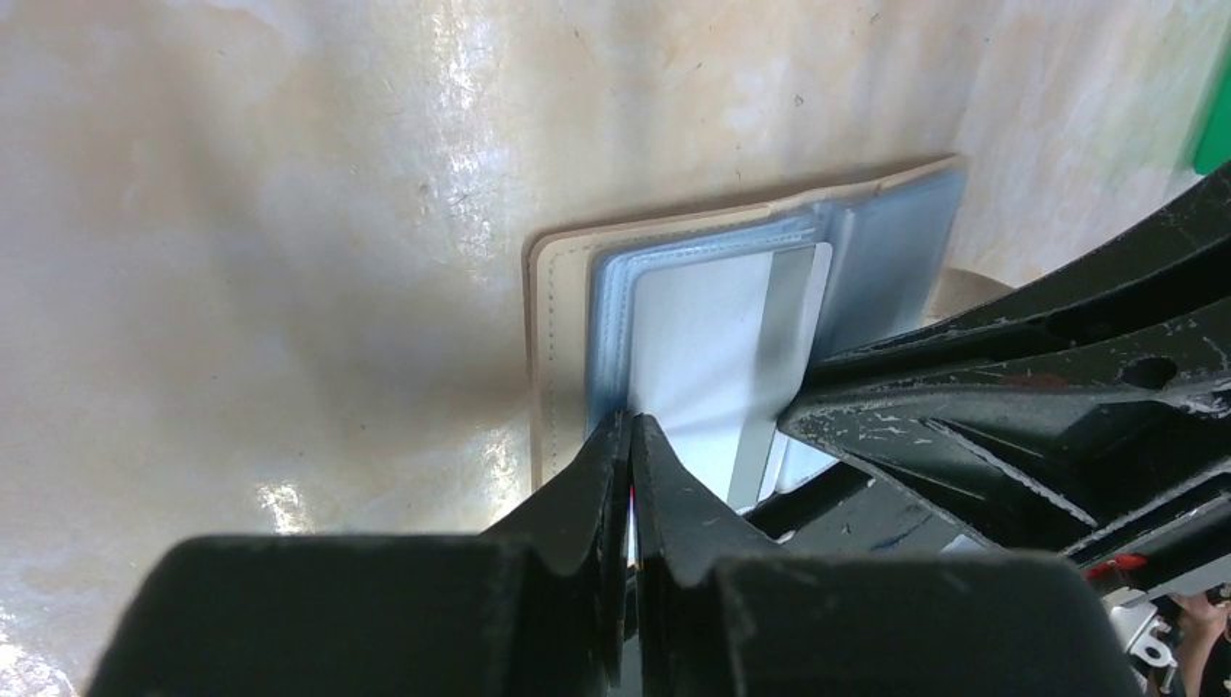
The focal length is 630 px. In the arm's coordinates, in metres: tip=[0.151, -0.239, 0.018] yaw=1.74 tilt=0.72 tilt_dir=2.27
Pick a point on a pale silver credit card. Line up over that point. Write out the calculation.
Pale silver credit card: at (704, 341)
Spot straight below the gripper: (604, 412)
Error right in the picture ≈ 0.025 m
Error up in the picture ≈ 0.016 m
Picture right, in the arm's axes = (cos(yaw), sin(yaw)) = (cos(1.74), sin(1.74)) = (-0.168, 0.986)
Picture up, in the arm's axes = (-sin(yaw), cos(yaw)) = (-0.986, -0.168)
Move = error right * picture right + error up * picture up = 0.025 * (-0.168, 0.986) + 0.016 * (-0.986, -0.168) = (-0.020, 0.022) m
Goal = tip + move = (0.151, -0.239) + (-0.020, 0.022) = (0.131, -0.217) m
Length of the move = sqrt((-0.020)^2 + 0.022^2) = 0.030 m
Lined up to begin with (within 0.02 m)? 0.030 >= 0.02, so no
